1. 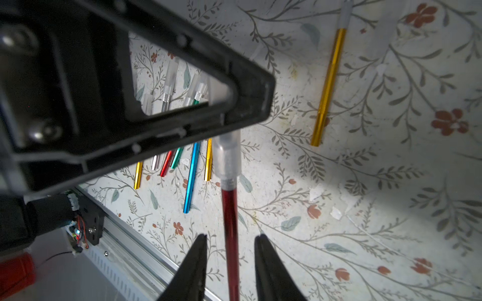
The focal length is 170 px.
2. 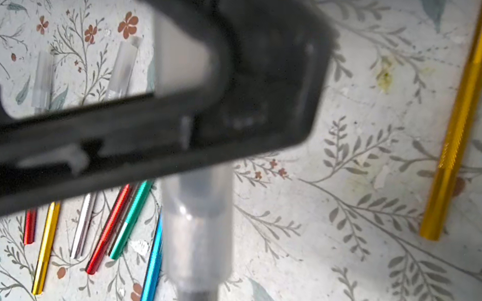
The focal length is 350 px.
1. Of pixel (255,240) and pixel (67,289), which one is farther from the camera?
pixel (67,289)
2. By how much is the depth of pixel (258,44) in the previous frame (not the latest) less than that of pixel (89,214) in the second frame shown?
53 millimeters
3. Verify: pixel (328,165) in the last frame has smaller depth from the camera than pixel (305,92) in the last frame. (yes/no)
no
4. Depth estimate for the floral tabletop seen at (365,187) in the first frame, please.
about 144 millimeters
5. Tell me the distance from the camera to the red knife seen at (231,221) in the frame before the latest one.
about 82 millimeters
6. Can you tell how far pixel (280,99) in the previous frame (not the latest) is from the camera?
about 170 millimeters
